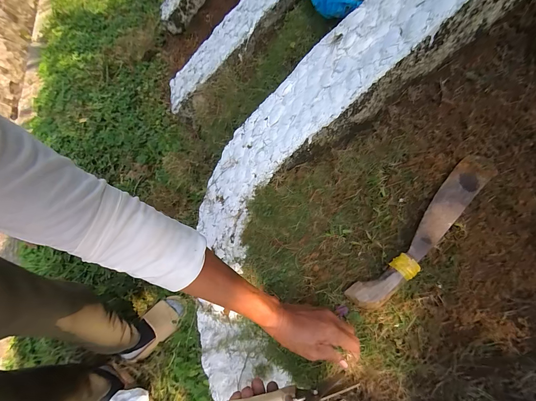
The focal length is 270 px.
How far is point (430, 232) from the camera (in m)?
0.43
